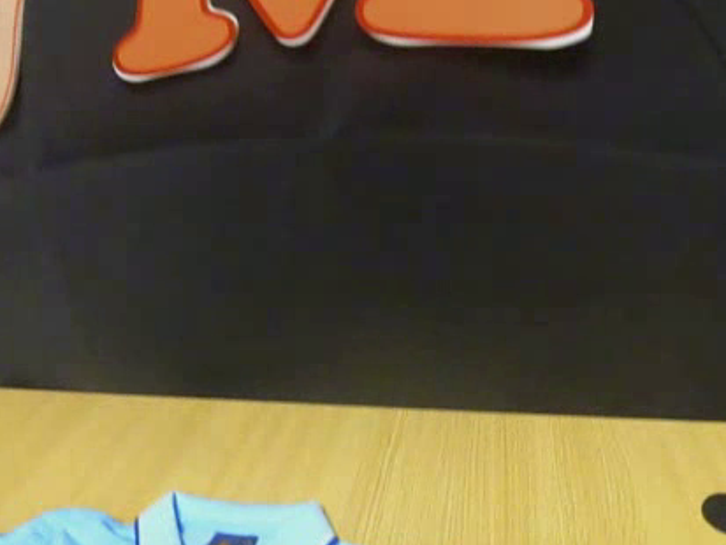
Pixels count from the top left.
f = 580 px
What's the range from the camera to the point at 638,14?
305 millimeters

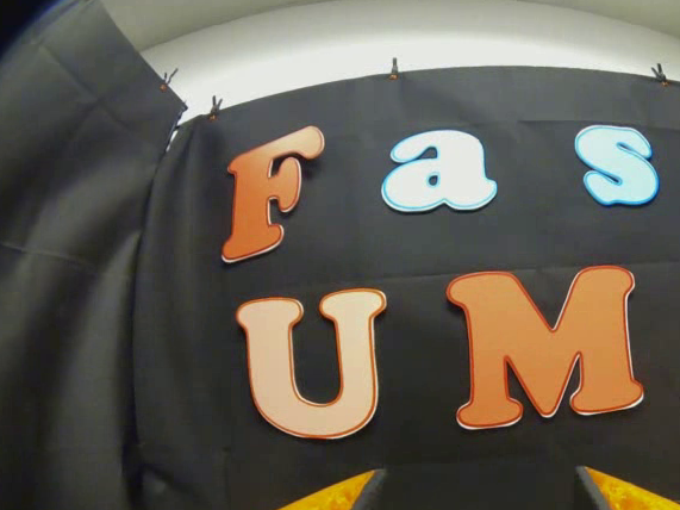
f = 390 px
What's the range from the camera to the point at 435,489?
583 millimeters

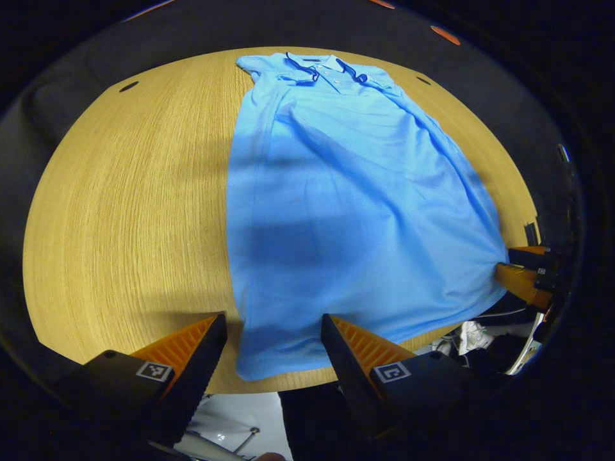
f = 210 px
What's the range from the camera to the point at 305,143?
189 millimeters

